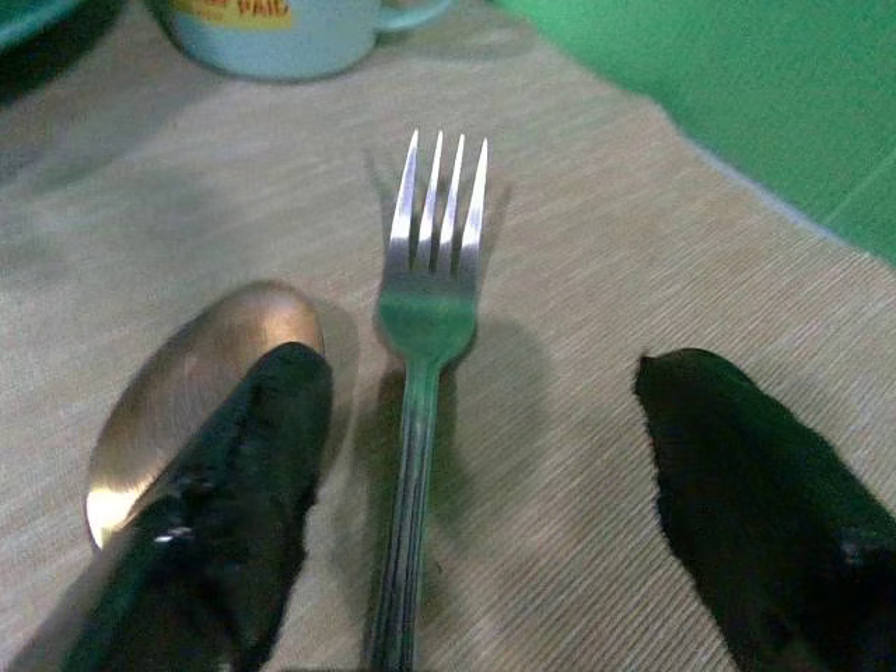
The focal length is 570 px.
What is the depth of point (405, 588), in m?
0.110
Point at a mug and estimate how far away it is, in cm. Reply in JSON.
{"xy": [247, 38], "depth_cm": 18.5}
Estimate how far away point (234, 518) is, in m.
0.065
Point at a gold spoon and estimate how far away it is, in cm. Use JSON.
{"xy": [191, 374], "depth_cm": 12.6}
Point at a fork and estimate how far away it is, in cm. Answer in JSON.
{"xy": [427, 293], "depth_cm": 15.2}
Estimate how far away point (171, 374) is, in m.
0.126
